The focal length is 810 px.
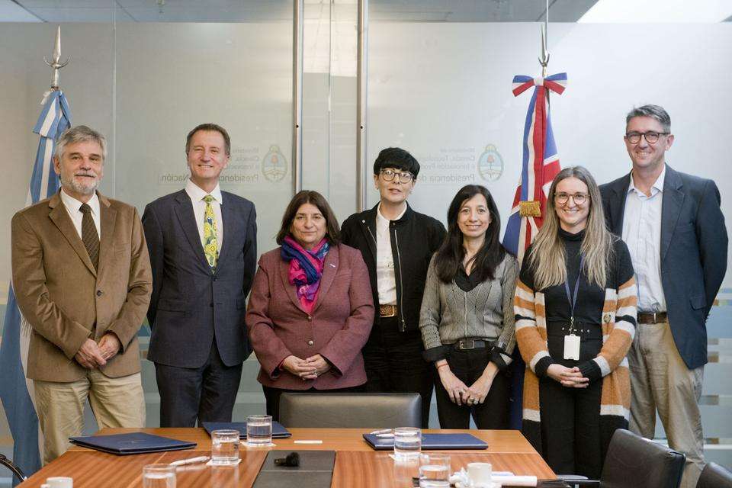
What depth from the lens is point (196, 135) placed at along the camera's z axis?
4.59 metres

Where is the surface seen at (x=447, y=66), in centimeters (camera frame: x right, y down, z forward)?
(57, -124, 563)

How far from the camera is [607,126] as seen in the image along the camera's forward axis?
5.54 metres

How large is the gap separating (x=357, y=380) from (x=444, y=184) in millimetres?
1837

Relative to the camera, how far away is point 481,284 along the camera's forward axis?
423 centimetres

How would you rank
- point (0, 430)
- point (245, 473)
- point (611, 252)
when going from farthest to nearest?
point (0, 430) > point (611, 252) > point (245, 473)

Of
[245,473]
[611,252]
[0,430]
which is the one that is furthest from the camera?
[0,430]

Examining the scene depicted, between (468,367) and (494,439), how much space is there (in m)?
1.26

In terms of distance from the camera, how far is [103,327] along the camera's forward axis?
400 cm

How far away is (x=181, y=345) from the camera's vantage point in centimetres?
436

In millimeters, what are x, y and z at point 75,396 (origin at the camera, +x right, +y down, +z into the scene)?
(-1440, 757, 3994)

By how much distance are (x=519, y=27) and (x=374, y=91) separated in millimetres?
1104

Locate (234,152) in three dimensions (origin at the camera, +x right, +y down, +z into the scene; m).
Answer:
(-0.91, -0.64, 5.58)

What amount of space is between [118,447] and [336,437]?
77cm

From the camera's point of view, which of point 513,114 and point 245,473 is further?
point 513,114

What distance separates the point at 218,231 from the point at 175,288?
396 millimetres

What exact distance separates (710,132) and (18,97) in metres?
4.73

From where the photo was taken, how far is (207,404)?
4.49 metres

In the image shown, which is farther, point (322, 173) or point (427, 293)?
point (322, 173)

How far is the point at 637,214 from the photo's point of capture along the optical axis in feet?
14.6

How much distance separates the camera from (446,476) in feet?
7.23

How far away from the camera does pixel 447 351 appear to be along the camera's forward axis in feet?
13.9

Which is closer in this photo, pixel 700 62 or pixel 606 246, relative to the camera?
pixel 606 246
